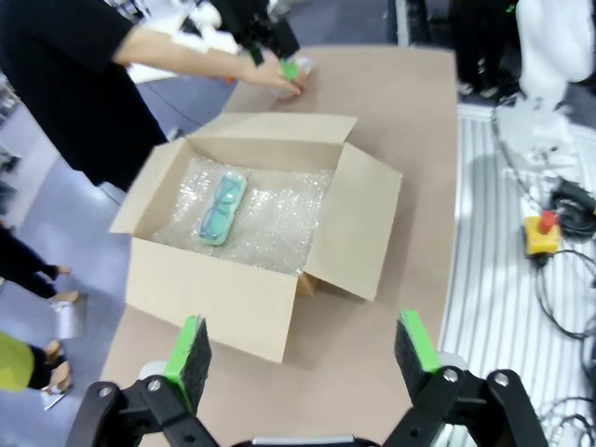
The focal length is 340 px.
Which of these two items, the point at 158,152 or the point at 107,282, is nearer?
the point at 158,152

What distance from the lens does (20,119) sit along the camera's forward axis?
281.9cm

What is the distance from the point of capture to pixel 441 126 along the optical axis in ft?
2.174

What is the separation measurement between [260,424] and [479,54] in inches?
79.02

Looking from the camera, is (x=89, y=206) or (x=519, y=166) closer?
(x=519, y=166)

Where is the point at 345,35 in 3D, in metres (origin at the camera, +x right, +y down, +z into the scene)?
(0.379, -1.515, 2.343)

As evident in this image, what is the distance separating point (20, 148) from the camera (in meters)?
2.919

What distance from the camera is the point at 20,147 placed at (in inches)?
114.48

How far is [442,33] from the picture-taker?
2.091 m

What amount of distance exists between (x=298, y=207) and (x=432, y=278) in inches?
10.84

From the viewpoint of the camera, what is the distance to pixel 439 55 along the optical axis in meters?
0.779

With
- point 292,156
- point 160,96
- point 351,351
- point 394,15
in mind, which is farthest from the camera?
point 160,96

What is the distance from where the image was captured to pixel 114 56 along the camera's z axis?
0.652 metres

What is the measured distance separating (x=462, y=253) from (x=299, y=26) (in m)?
2.664

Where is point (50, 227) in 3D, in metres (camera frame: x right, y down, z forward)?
(-2.072, -0.009, 2.308)

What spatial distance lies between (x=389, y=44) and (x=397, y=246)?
218.3 cm

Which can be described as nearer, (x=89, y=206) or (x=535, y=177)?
(x=535, y=177)

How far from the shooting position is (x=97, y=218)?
85.36 inches

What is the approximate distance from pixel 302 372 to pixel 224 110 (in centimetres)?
68.8

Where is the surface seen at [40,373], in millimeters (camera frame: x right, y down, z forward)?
(-1444, 815, 1374)

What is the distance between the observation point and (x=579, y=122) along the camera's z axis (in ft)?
4.984

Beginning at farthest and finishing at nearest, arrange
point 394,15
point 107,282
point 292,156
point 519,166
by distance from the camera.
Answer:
point 394,15
point 107,282
point 519,166
point 292,156

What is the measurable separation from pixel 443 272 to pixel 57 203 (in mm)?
3068
